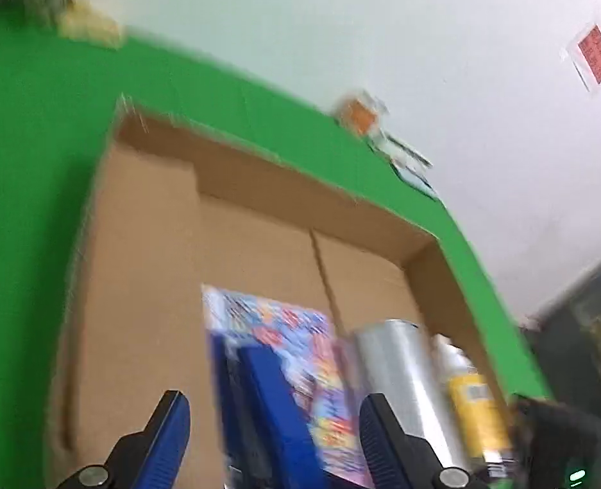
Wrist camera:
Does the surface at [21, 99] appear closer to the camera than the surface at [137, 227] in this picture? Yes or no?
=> No
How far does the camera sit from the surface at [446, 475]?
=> 0.071 metres
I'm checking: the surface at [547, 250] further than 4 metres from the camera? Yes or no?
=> No
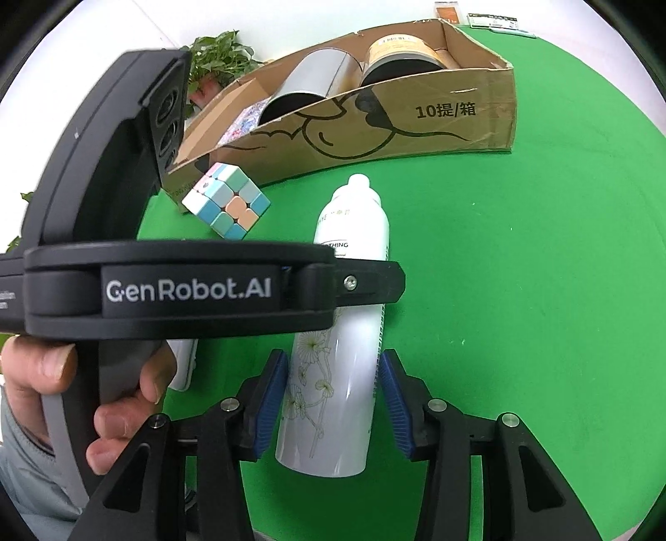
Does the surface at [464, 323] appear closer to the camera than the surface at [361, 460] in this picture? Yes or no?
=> No
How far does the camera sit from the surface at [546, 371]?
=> 0.089 metres
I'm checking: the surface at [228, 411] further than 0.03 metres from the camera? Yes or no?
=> Yes
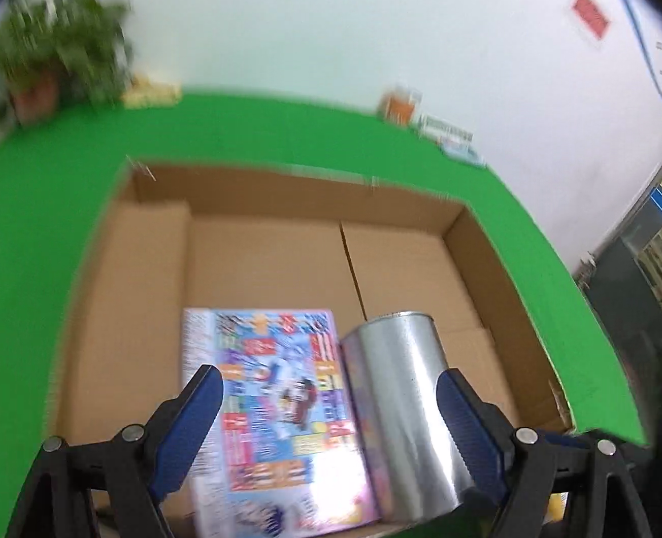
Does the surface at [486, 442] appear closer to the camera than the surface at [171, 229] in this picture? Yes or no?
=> Yes
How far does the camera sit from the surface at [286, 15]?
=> 0.576 metres
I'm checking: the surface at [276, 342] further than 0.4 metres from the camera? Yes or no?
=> No
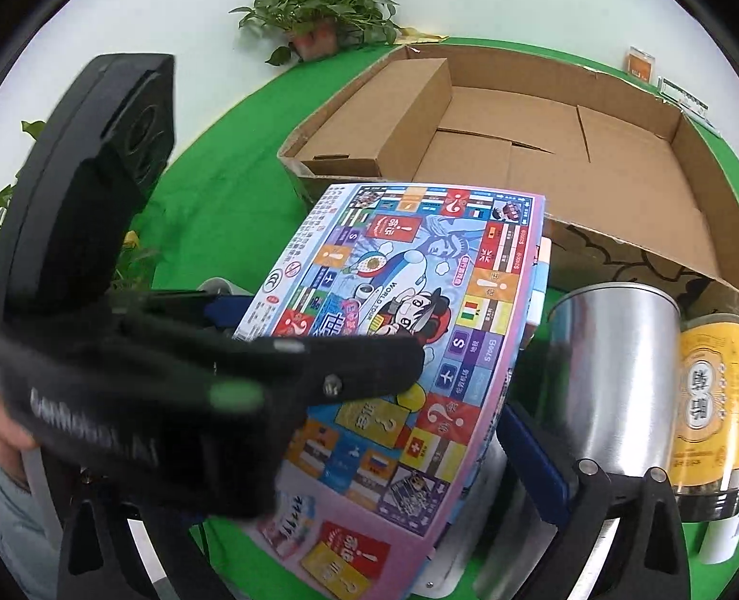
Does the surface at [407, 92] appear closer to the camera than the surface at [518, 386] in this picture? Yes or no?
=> No
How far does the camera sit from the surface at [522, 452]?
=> 0.075 metres
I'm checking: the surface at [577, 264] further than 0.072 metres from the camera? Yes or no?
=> Yes
